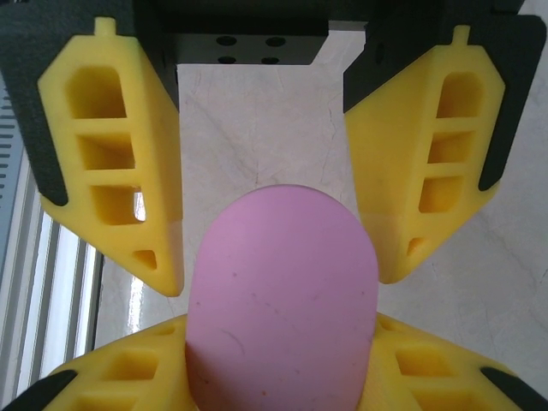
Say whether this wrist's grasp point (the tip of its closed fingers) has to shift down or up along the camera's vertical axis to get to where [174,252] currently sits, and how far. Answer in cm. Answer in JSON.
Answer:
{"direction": "up", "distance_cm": 2.4}

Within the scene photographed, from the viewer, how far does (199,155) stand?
13.97 inches

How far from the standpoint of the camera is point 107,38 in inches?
2.47

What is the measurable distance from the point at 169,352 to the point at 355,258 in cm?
4.4

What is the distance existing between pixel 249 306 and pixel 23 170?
379 millimetres

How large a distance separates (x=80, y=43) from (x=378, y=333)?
0.085 m

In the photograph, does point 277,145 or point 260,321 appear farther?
point 277,145

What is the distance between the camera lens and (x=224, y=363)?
0.071 m

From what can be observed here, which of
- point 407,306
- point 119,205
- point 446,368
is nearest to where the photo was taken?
point 446,368

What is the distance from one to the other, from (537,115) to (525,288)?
0.636 feet

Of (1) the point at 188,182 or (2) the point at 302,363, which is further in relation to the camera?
(1) the point at 188,182

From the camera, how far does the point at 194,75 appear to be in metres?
0.372

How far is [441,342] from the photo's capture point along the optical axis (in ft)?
0.233

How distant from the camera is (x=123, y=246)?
0.078 m

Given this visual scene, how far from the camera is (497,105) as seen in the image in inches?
3.03

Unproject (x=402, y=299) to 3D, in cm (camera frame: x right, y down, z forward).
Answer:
(13.1, 9.2, 33.1)

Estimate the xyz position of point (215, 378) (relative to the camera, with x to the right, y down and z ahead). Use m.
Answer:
(-0.012, 0.036, 0.071)

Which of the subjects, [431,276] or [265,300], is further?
[431,276]

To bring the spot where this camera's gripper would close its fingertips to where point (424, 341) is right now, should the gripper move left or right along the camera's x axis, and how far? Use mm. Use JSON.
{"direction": "right", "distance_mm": 32}

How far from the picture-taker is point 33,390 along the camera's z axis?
0.057m

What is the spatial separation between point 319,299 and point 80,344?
0.327 m

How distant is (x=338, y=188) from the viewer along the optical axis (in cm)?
35.2

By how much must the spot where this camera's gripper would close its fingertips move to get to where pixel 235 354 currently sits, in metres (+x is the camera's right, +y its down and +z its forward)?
(-0.009, -0.004, -0.023)

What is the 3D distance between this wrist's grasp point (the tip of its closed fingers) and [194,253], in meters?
0.253

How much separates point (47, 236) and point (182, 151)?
0.522 feet

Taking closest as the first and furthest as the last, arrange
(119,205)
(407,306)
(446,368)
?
1. (446,368)
2. (119,205)
3. (407,306)

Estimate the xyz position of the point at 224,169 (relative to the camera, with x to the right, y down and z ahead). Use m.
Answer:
(-0.047, -0.038, 0.352)
